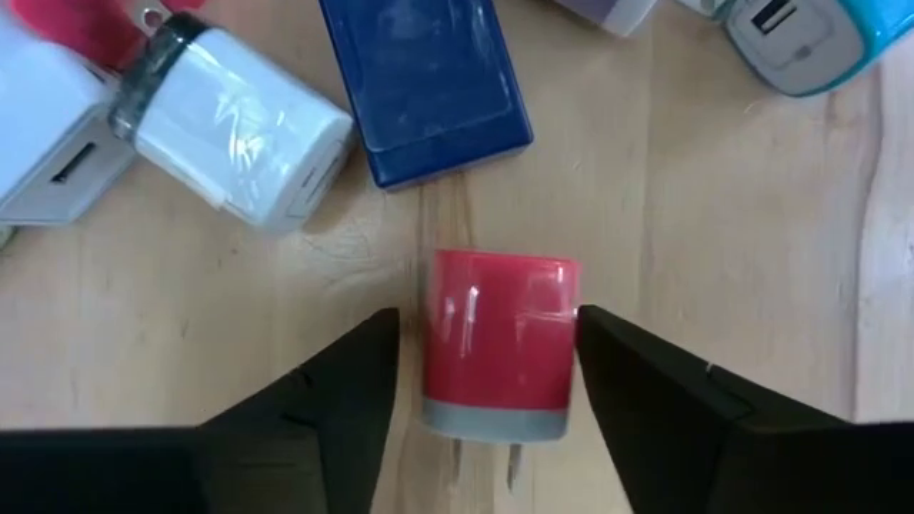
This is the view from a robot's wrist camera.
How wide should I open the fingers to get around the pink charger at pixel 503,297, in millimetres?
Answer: 30
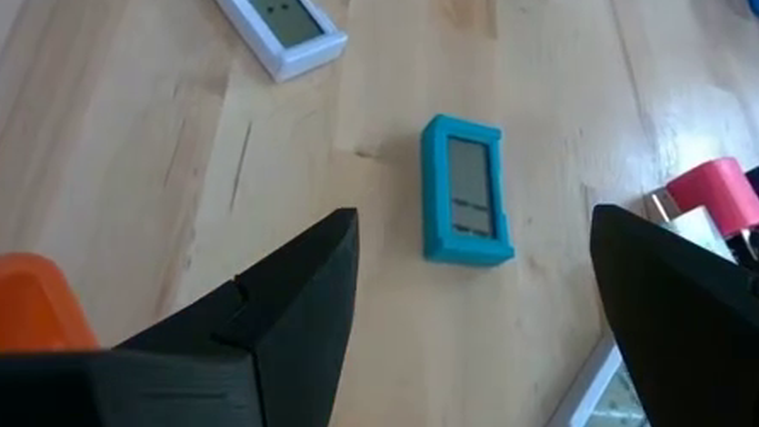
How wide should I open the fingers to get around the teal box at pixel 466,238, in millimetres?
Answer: 36
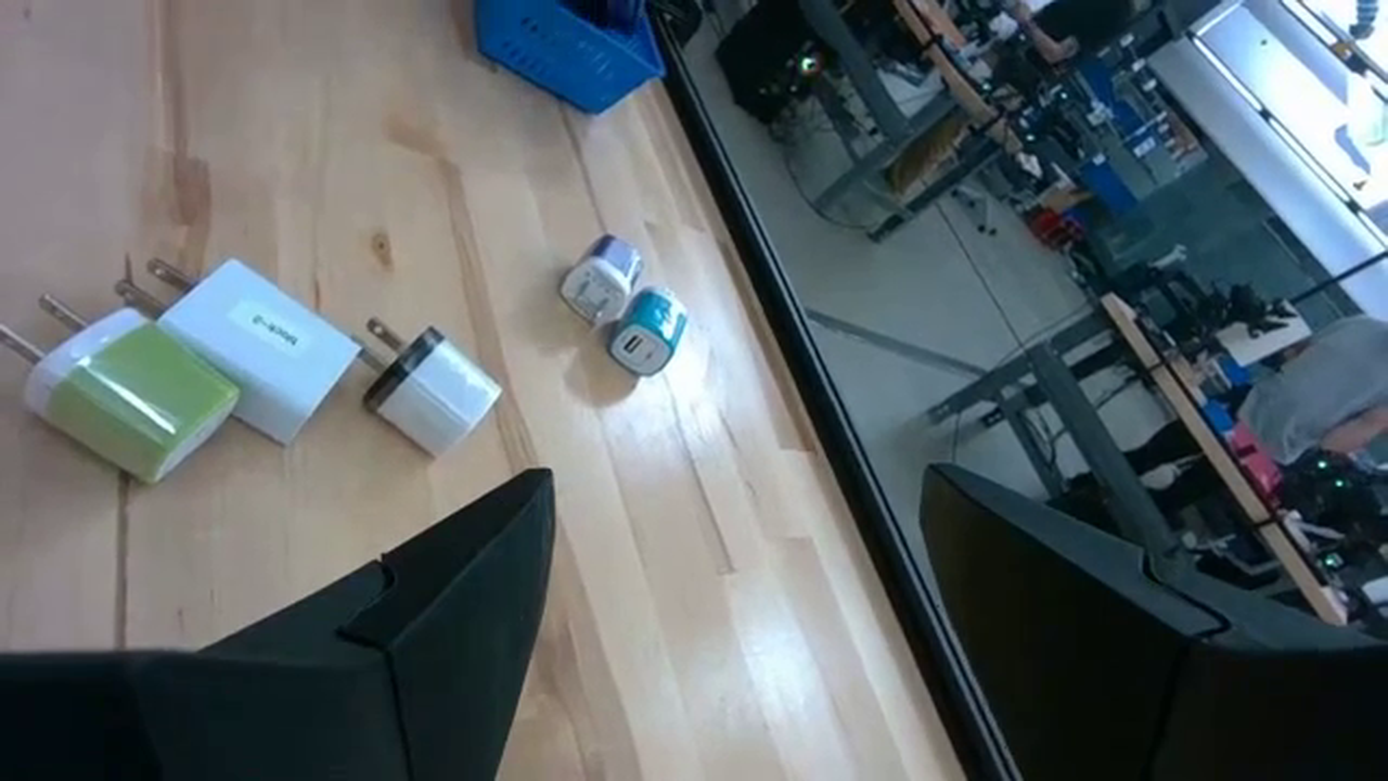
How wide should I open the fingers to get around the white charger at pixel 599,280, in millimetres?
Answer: 29
